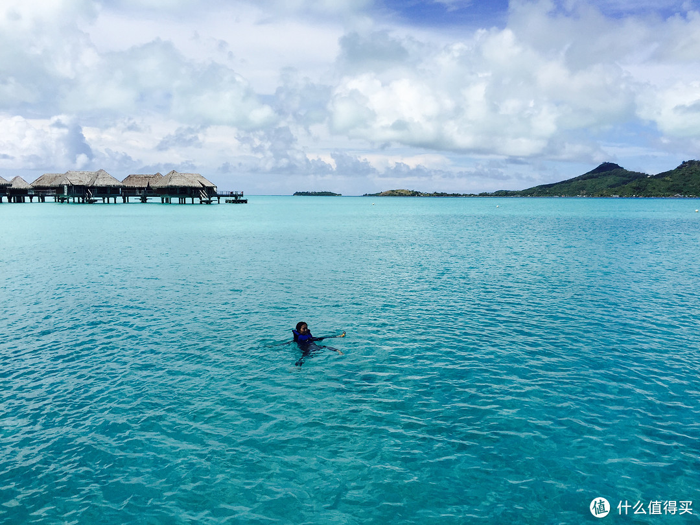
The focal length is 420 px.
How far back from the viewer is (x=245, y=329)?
71.4 ft

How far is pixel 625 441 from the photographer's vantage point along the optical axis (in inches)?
487

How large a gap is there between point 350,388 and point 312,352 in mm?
3751

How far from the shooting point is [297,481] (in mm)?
10828

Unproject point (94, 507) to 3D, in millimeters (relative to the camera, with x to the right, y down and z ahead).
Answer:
(-6035, 5790, 9945)

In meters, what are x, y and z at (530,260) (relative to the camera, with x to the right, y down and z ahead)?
(18.50, -0.23, 43.06)

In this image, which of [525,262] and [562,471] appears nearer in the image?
[562,471]

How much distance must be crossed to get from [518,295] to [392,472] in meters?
20.7

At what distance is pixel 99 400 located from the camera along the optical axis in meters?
14.6

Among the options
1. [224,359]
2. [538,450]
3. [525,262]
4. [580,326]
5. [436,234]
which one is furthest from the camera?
[436,234]

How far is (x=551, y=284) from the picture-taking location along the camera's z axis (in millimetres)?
32000

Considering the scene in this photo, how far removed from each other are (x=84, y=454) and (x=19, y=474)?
144 cm

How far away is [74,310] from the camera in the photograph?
24734 millimetres

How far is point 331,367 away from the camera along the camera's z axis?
17.5 metres

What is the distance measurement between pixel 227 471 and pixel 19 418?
7.66 metres

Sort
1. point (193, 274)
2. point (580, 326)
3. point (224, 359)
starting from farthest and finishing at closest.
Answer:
point (193, 274), point (580, 326), point (224, 359)

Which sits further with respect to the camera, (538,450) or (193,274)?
(193,274)

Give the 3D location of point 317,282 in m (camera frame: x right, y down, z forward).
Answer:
(-2.48, 1.53, 32.47)

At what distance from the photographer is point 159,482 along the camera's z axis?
10.7 m

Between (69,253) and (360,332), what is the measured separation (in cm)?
3818

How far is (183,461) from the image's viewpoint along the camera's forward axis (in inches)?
454

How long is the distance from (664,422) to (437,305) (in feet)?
45.6

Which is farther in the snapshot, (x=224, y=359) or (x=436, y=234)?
(x=436, y=234)
